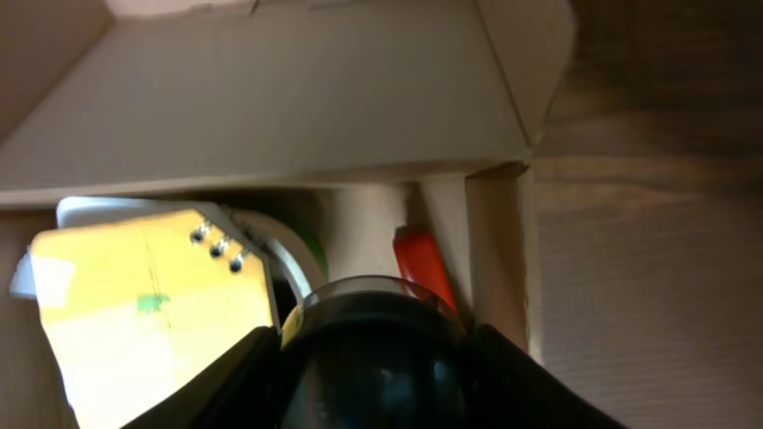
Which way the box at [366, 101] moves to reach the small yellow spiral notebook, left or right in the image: left.
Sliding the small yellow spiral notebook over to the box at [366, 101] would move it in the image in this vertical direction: up.
